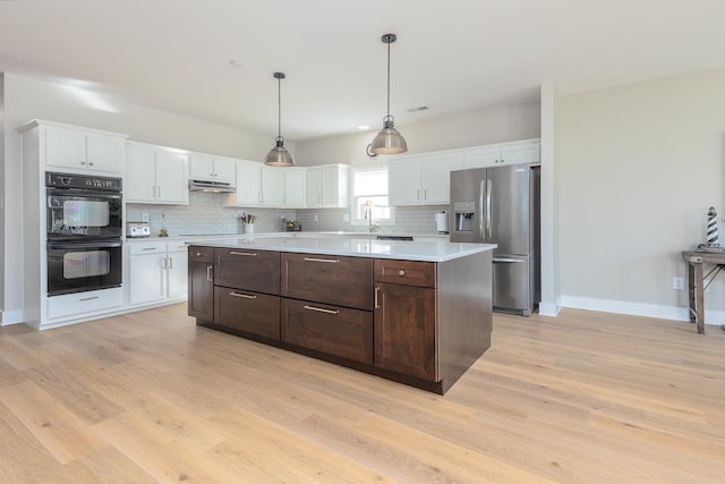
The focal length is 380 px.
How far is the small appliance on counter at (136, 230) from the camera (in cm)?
473.4
